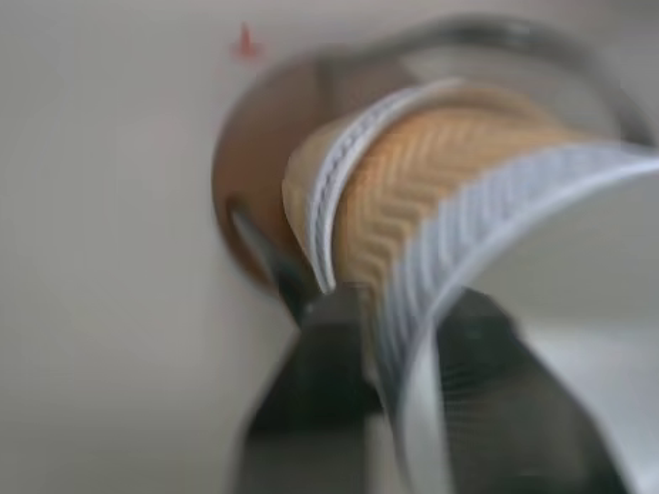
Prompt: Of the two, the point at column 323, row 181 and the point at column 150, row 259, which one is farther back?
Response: point at column 150, row 259

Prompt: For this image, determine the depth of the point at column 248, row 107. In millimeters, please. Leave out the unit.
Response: 221

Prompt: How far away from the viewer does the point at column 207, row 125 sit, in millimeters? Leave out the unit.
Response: 220

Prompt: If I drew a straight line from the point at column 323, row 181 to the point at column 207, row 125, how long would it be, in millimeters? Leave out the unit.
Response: 103

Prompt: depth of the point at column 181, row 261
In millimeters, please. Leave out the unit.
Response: 230

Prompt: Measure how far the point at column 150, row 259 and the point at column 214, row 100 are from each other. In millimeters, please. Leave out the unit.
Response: 68

